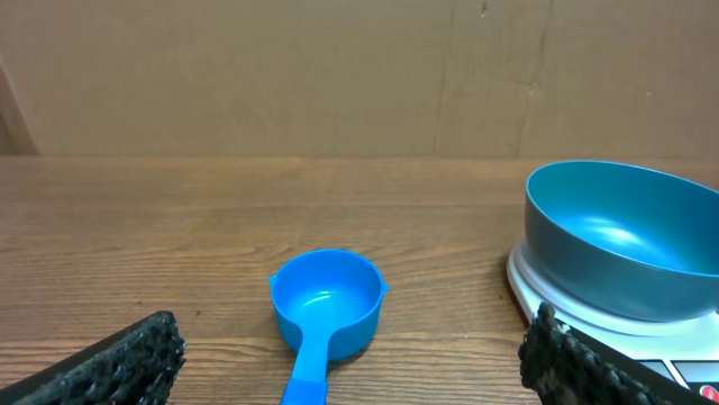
Tell me the along-axis distance from the gripper's tips to the blue scoop at (328, 286). (in centimetres)
Answer: About 19.0 centimeters
Determine how far the end effector tips are from the scale at (672, 347). (in centimetres)
Answer: About 29.9 centimeters
Along the approach vector, what's the offset from the TCP to the blue bowl at (622, 219) (centimetres)?
Answer: About 24.4 centimeters
